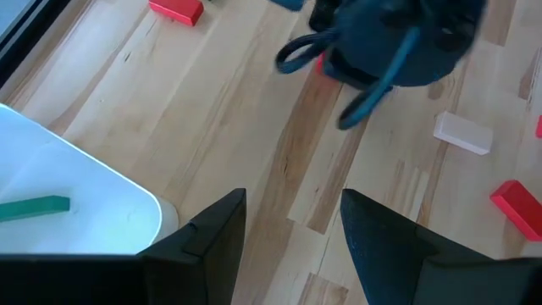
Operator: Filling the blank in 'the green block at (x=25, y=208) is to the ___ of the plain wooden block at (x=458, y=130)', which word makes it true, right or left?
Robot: left
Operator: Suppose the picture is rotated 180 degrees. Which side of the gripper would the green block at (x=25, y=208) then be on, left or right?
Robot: right
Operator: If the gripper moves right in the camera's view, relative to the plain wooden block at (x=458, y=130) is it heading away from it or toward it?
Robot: toward it
